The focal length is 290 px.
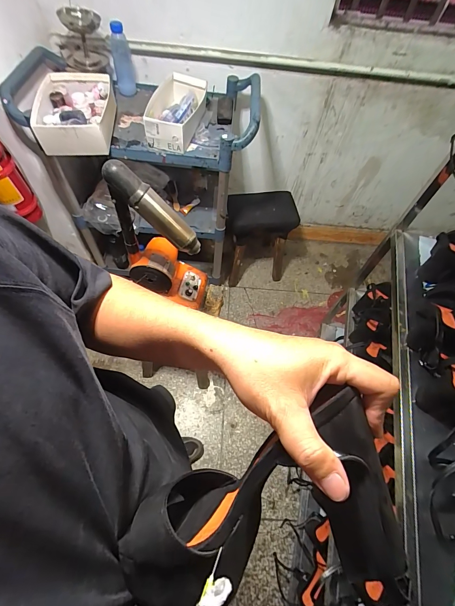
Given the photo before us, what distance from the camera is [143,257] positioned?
2.814 feet

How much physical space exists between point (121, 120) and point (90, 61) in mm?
197

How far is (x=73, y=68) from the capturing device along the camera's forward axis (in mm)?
985

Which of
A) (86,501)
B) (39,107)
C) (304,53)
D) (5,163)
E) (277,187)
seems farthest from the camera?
(277,187)

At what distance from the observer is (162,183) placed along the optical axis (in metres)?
1.363

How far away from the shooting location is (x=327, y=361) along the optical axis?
0.220 metres

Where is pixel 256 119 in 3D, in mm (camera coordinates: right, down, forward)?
(91, -577, 927)

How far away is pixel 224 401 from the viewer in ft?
4.556

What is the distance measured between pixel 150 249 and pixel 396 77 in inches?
48.48

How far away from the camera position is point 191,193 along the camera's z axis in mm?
1430

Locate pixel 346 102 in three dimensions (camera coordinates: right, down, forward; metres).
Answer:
(0.521, -0.878, 1.294)

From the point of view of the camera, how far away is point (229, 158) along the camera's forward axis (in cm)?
97.6

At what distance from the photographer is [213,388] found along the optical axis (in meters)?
1.416

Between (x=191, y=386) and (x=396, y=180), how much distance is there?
1.531 metres

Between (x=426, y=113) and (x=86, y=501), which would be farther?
(x=426, y=113)

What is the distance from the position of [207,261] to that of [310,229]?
735mm

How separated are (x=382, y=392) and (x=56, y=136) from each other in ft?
3.360

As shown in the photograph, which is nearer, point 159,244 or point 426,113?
point 159,244

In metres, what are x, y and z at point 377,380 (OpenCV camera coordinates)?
(0.106, 0.055, 0.209)

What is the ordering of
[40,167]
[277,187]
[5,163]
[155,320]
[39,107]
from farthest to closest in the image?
[277,187], [40,167], [5,163], [39,107], [155,320]

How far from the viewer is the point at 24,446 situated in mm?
185

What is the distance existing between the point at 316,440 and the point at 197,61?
1.481m

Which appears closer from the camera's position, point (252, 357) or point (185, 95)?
point (252, 357)
